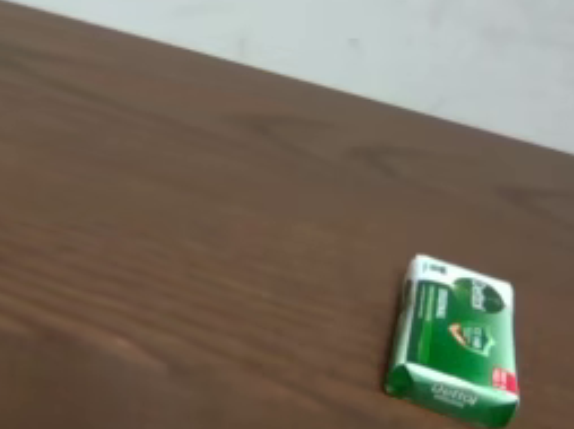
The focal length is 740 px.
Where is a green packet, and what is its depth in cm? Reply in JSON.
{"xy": [450, 364], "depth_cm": 33.1}
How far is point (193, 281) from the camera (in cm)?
37.6
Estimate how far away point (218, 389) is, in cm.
32.1
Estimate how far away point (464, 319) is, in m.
0.354
